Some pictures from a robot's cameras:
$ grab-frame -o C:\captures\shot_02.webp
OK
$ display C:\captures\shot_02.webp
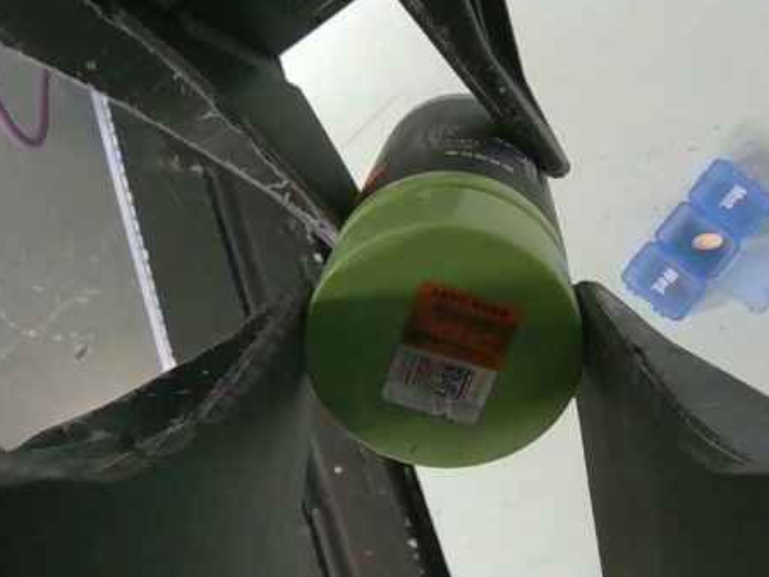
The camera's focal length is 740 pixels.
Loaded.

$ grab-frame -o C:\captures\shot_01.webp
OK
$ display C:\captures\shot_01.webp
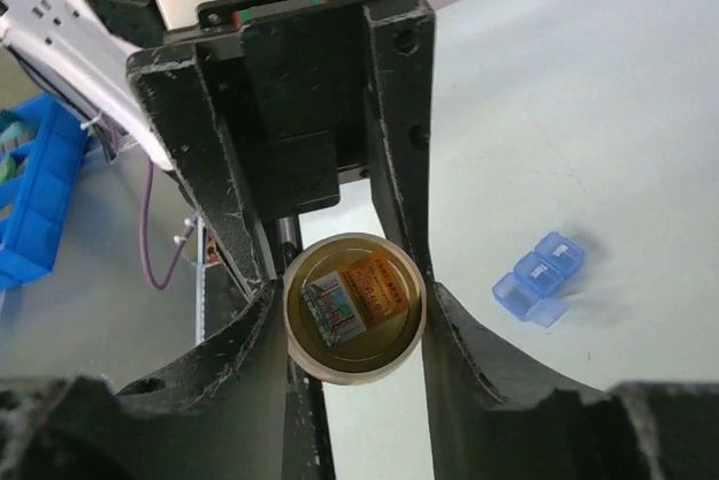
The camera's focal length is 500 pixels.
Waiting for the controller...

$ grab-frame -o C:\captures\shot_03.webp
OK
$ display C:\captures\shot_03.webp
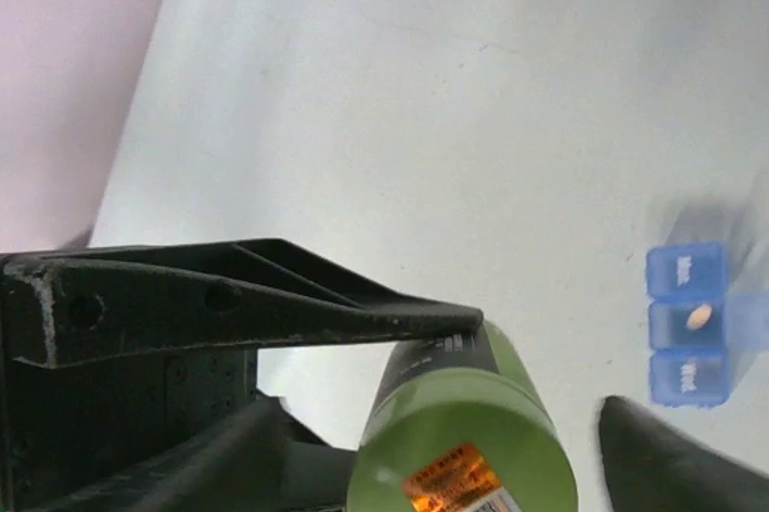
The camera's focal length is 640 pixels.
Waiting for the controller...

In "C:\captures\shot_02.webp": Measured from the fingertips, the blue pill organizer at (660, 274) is 267 millimeters away.
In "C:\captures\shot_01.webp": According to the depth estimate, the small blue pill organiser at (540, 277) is 448 millimeters from the camera.
